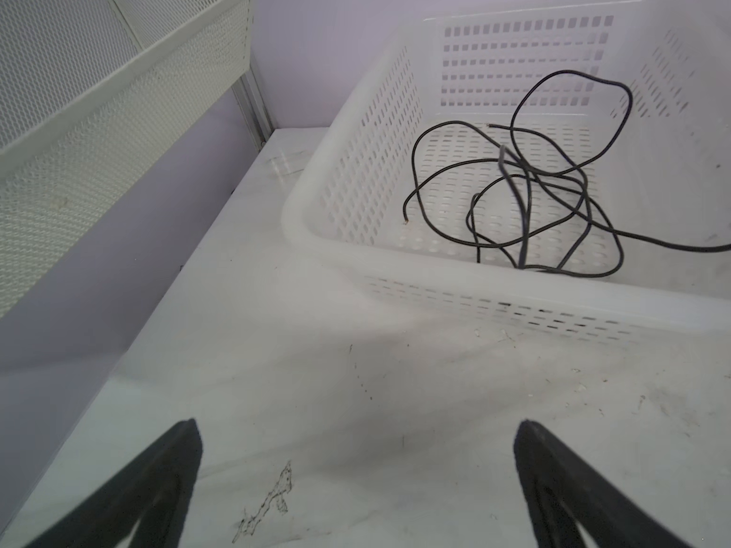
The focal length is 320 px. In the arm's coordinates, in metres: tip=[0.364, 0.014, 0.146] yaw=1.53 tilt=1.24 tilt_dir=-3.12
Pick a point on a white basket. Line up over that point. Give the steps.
White basket: pixel (709, 174)
Spot straight below the gripper: (394, 515)
Gap right in the picture ≈ 0.212 m
Gap up in the picture ≈ 0.137 m
Picture right, in the arm's axes = (cos(yaw), sin(yaw)) = (cos(1.53), sin(1.53)) = (0.041, 0.999)
Picture up, in the arm's axes = (-sin(yaw), cos(yaw)) = (-0.999, 0.041)
Move = gap right × picture right + gap up × picture up = 0.212 × (0.041, 0.999) + 0.137 × (-0.999, 0.041) = (-0.128, 0.217) m
New position = tip + move = (0.364, 0.014) + (-0.128, 0.217) = (0.236, 0.231) m
Length of the move = √((-0.128)² + 0.217²) = 0.252 m
Lined up to begin with (within 0.02 m)? 0.252 ≥ 0.02, so no
